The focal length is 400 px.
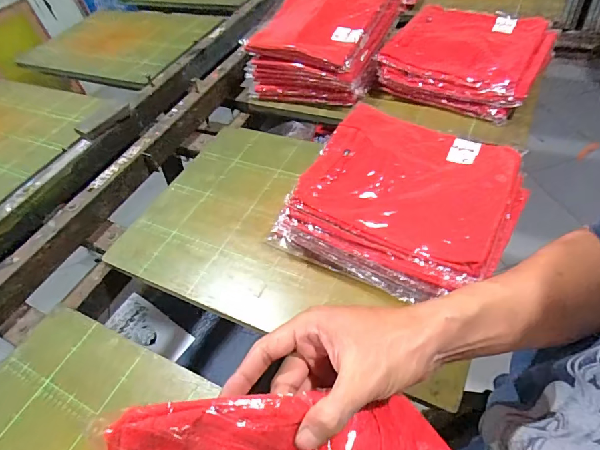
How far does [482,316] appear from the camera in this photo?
299mm

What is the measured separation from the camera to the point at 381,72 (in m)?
0.838

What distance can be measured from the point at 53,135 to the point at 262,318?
72.6 cm

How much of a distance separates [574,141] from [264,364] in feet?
8.178

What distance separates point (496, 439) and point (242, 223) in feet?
1.589

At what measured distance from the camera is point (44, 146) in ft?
3.048

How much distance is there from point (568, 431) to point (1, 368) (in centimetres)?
68.2

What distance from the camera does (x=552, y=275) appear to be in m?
0.337

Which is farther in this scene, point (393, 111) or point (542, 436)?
point (393, 111)

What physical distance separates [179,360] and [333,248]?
84.0cm

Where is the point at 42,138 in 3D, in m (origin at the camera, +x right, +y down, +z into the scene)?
(-0.602, -0.202, 0.945)

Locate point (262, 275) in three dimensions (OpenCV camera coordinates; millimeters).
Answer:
(-58, 79, 629)

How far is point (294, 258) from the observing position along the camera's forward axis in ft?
2.081

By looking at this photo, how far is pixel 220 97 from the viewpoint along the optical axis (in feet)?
3.284

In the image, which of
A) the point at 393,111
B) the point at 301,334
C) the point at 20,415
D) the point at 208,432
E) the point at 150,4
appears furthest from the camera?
the point at 150,4

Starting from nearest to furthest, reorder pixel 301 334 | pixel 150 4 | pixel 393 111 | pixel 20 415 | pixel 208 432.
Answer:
pixel 208 432, pixel 301 334, pixel 20 415, pixel 393 111, pixel 150 4

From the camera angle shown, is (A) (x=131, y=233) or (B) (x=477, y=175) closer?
(B) (x=477, y=175)

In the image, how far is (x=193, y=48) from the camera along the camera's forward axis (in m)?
1.076

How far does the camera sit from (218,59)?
1098mm

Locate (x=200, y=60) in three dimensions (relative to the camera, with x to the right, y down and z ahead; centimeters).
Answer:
(-27.0, -44.6, 109.4)

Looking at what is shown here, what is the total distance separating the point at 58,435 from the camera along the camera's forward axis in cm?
51.2

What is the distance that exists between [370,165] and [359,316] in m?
0.372

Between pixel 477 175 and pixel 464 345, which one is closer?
pixel 464 345
